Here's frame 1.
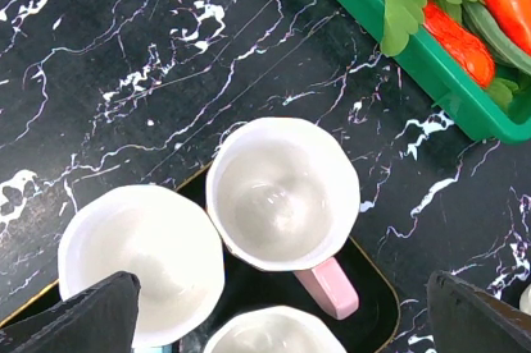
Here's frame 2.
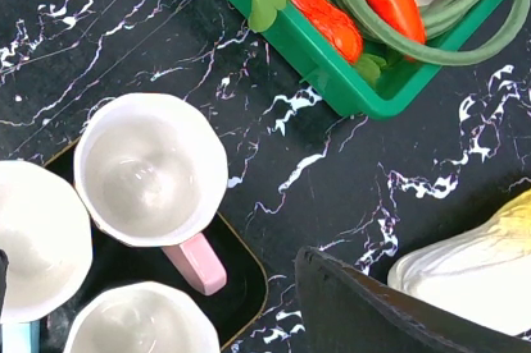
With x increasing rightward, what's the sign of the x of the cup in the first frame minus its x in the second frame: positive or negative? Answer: positive
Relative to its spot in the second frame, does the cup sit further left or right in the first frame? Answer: right
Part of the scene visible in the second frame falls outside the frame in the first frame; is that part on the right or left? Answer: right
